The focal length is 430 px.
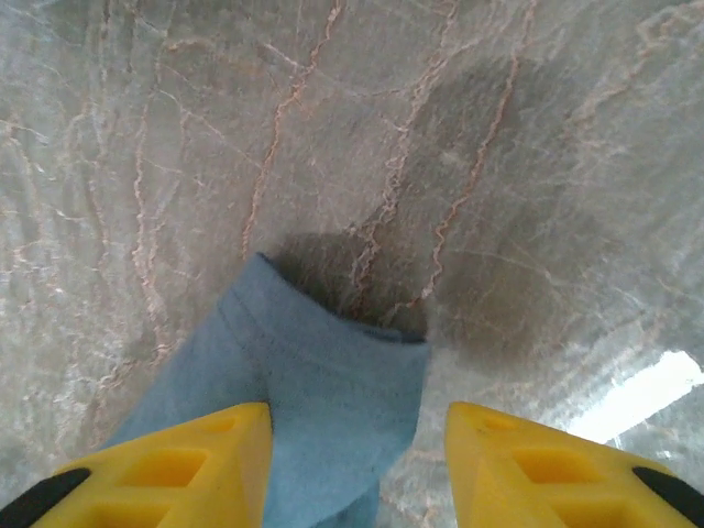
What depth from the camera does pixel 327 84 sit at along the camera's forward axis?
3.79 inches

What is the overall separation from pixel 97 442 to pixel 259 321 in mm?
101

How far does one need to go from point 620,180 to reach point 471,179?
2.9cm

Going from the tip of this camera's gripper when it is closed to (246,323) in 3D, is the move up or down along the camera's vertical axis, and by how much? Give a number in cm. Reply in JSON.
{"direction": "up", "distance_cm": 1.8}

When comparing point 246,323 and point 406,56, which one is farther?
point 246,323

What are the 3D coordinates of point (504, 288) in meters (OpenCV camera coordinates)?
(0.034, 0.006, 0.098)

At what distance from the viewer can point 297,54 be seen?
0.316ft

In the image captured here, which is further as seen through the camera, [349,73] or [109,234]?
[109,234]

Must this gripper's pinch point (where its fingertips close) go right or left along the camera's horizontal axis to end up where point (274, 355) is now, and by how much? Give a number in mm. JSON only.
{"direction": "left", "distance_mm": 21}

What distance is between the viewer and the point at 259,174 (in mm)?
108

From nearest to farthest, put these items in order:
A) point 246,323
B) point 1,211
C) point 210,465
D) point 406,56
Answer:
point 210,465, point 406,56, point 246,323, point 1,211

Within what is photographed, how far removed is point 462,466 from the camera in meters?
0.080

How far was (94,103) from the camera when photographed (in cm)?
11.6

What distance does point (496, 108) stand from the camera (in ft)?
0.288

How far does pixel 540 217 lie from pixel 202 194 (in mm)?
84

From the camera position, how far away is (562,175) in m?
0.088

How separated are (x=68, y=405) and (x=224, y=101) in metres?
0.131

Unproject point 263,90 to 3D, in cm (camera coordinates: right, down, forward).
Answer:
(-2.2, -4.0, 10.1)

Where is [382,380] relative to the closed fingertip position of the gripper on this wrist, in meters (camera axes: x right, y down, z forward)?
(0.006, -0.005, 0.014)

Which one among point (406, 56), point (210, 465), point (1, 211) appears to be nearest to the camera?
point (210, 465)

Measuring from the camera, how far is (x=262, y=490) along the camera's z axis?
0.087 meters

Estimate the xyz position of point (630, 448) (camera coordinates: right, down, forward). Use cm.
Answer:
(6.4, 4.4, 10.0)

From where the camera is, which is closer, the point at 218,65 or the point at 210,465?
the point at 210,465

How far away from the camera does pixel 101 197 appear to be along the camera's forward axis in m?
0.125

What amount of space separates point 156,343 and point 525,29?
13.1cm

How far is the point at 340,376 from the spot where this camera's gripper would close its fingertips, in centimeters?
1.6

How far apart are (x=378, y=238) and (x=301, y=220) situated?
0.066ft
